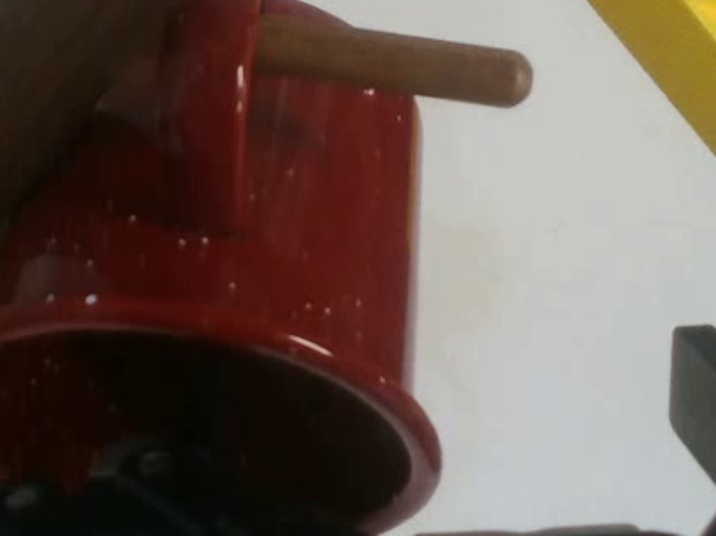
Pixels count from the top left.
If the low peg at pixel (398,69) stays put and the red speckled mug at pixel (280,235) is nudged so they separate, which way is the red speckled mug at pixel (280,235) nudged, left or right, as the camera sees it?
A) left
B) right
A)
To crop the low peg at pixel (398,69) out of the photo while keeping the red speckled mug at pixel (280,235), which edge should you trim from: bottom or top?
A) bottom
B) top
B)
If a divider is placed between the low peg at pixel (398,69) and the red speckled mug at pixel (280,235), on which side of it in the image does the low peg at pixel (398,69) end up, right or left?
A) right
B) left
A)
